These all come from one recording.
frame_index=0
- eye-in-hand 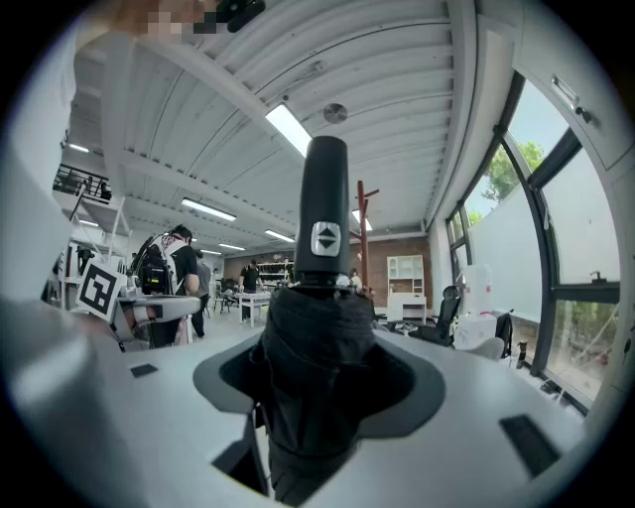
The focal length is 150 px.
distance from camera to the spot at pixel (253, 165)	2.07 m
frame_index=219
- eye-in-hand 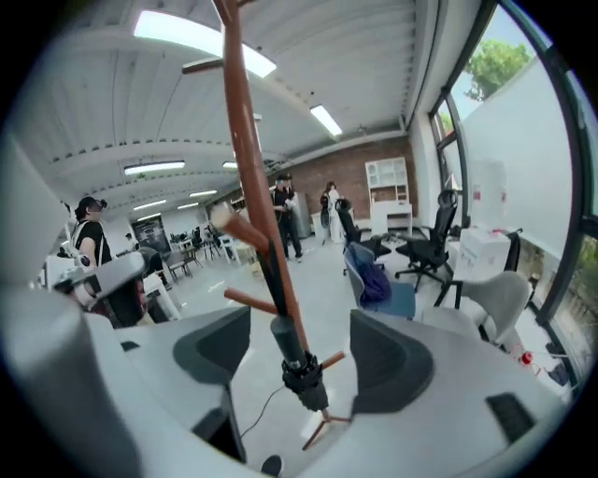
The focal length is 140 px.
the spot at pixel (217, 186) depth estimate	5.30 m
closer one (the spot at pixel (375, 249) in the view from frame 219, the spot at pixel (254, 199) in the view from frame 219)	the spot at pixel (254, 199) in the view from frame 219
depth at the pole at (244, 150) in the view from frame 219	0.13 m
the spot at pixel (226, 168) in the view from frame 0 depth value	2.05 m
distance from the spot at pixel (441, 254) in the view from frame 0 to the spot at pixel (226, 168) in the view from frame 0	4.82 m
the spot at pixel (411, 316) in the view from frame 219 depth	0.75 m
